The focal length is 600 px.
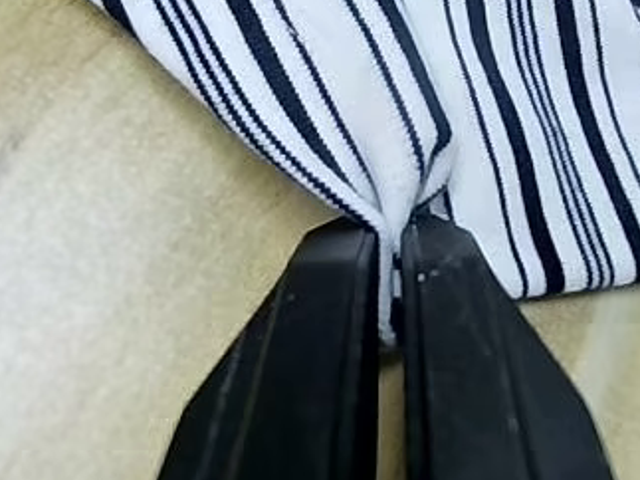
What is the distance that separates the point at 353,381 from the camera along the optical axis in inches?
2.48

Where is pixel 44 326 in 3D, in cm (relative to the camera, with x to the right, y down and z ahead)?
(-3.7, 1.2, 9.0)

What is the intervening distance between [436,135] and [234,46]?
0.115 ft

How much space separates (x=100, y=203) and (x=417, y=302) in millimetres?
52

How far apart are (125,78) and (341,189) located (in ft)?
0.128

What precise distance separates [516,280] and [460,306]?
32 mm

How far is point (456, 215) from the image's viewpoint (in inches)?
3.82

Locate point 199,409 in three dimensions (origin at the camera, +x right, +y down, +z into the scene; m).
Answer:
(-0.012, 0.018, 0.067)

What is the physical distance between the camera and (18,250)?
0.303ft

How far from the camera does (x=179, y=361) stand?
3.50 inches

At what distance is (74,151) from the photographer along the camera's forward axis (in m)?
0.097

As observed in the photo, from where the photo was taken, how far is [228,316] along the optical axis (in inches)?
3.67

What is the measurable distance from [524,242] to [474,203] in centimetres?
1.1

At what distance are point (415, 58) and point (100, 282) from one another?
6.1 centimetres

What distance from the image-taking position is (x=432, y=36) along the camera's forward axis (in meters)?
0.106

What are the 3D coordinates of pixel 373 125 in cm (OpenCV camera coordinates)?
(0.8, -1.8, 9.4)

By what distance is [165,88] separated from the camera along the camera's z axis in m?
0.099

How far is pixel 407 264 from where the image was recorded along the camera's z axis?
3.20 inches
